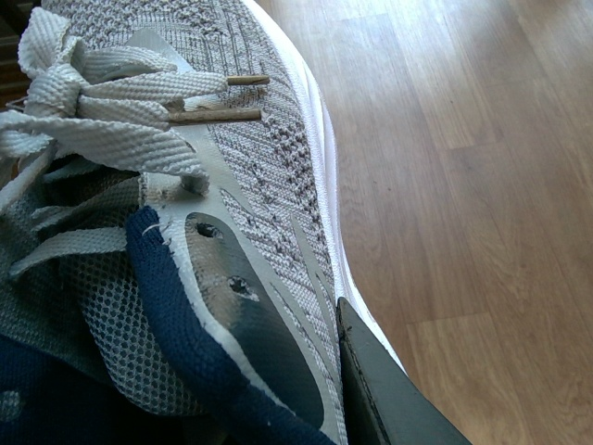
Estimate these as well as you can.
The camera is separated from pixel (557,187) by 0.556 m.
Measured from the camera, pixel (442,247) is 0.531 m away.
Pixel (399,80) lies at roughly 0.649 m from the camera.
The camera sees pixel (488,270) at a depth of 0.516 m.
The actual distance between pixel (399,80) and pixel (149,388) is close to 0.675 m.
The image puts pixel (554,294) at a depth of 0.498 m.
